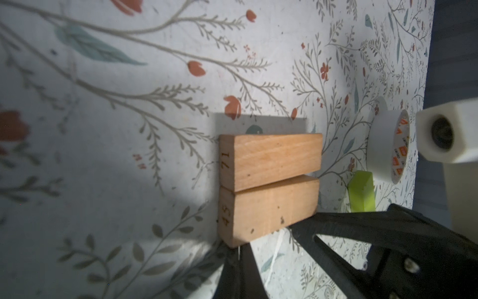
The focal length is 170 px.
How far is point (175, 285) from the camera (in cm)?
7.9
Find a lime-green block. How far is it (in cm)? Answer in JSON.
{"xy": [361, 193], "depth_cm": 17.9}
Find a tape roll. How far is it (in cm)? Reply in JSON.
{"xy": [389, 135], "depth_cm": 19.6}
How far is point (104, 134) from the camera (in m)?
0.059
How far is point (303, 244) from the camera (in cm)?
12.2
